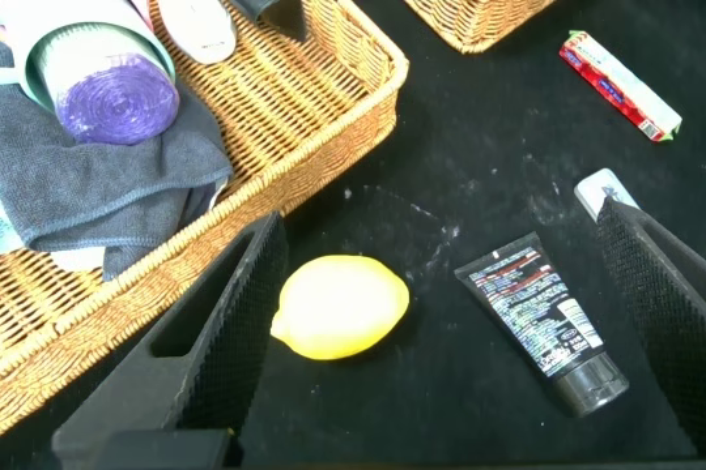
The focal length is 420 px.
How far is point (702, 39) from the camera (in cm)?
45.2
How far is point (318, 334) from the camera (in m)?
0.250
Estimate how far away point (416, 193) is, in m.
0.344
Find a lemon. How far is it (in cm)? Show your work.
Position in the image: (344, 298)
Edges: (298, 353), (376, 260)
Size in pixels = sqrt((376 - 298)^2 + (353 - 260)^2) = 121 px
True size ≈ 7.4 cm
Distance from the camera = focal length * true size / size in pixels = 420 * 7.4 / 121 = 25.7 cm
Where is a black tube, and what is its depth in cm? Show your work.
Position in the image: (513, 280)
Edges: (494, 252), (593, 410)
Size in pixels = sqrt((593 - 494)^2 + (410 - 252)^2) = 186 px
True size ≈ 12.8 cm
Distance from the camera = focal length * true size / size in pixels = 420 * 12.8 / 186 = 28.9 cm
